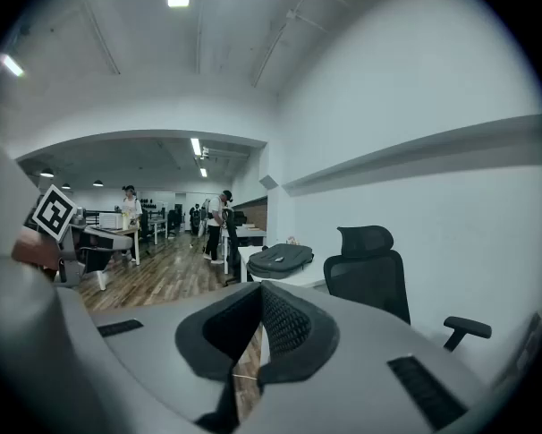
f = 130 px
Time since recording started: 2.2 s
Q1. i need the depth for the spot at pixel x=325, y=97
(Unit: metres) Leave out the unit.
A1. 0.94

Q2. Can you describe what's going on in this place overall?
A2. This is an open office or workshop with white walls, a wood-look floor and rows of desks. A few people are standing among the desks in the background, while a bag rests on a white table near an empty office chair. Parts of a grey and black gripper fill the foreground.

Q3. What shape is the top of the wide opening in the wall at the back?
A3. The top of the opening looks like a gently curved arch.

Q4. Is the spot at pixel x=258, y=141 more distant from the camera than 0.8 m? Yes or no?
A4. Yes

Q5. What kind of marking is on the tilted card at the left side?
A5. A black-and-white square marker pattern

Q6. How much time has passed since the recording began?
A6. 2.2 seconds have passed since the recording began.

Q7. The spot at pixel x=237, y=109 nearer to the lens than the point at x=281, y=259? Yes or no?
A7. No

